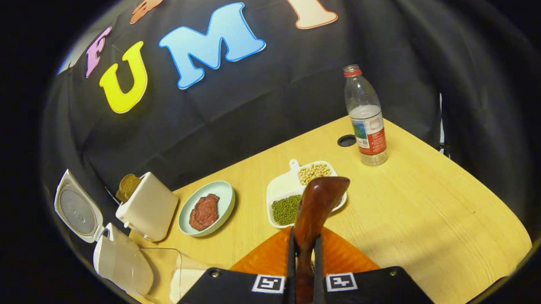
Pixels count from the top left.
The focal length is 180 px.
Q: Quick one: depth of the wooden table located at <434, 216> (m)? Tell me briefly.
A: I'd say 0.151 meters.
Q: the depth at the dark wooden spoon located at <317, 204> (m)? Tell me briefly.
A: About 0.093 meters.
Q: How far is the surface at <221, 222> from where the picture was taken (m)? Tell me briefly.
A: About 0.366 meters from the camera.
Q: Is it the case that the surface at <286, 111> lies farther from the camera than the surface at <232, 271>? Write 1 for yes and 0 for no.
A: 1
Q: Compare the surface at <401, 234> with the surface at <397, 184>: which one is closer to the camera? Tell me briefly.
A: Going with the surface at <401, 234>.
